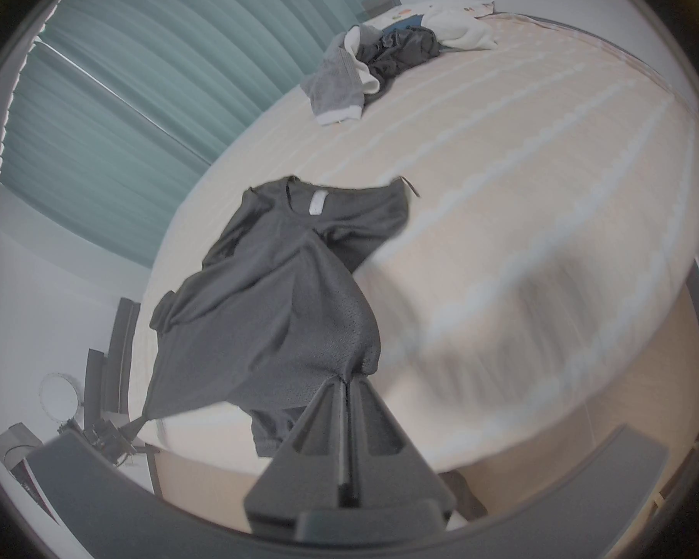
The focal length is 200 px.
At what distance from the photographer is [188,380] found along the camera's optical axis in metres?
0.244

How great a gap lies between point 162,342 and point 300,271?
1.499ft

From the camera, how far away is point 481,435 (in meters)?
0.091

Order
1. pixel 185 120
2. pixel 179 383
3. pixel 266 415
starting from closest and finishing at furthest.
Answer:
pixel 266 415 → pixel 179 383 → pixel 185 120

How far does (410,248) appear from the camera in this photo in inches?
6.16

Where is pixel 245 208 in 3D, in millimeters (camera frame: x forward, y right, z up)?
(280, -162, 111)

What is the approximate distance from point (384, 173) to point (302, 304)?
0.530ft

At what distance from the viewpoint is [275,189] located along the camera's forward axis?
0.286 metres

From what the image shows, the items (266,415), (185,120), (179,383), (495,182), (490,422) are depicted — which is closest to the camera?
(490,422)

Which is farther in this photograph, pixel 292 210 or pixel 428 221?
pixel 292 210

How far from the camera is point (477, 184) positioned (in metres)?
0.144

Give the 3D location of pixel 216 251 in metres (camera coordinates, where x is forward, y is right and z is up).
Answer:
(0.300, -0.229, 0.047)

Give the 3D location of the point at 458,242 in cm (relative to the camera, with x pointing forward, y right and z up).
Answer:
(13.8, 8.2, 2.7)

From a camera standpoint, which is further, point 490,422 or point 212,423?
point 212,423

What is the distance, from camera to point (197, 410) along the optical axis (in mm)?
218

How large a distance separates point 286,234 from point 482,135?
24.6cm

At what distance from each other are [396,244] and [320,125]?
1.134 feet

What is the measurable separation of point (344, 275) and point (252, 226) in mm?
224

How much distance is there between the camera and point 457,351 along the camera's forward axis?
115 millimetres

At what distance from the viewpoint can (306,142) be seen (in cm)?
33.5

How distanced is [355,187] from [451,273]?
14.5 cm

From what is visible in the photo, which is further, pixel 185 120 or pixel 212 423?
pixel 185 120

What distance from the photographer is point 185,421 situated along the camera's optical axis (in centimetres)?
22.9
